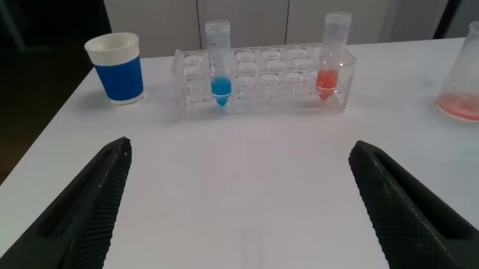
Prompt: Quick check: width of the cup @ [110, 61]? I need it in millimetres. No need to be exact.
Response: Something like 65mm.

Prompt: Okay, and how long is the cup @ [110, 61]? I need it in millimetres. No need to be exact.
Response: Maybe 107mm.

Prompt: Let me know the depth of the cup @ [110, 61]. I need it in millimetres. No need to be exact.
Response: About 407mm.

